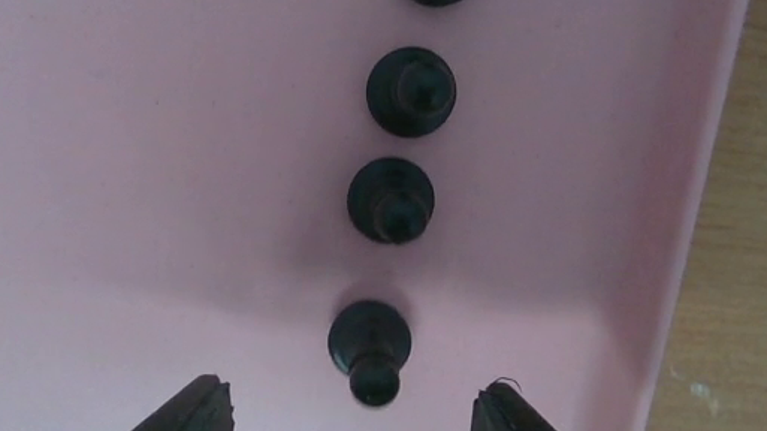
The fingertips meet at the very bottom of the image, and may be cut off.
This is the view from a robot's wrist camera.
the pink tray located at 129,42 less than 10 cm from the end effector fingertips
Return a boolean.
true

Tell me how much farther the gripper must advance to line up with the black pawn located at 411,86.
14 mm

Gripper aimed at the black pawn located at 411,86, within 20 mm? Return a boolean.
false

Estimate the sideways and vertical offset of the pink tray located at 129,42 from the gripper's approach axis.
left by 41 mm, up by 53 mm

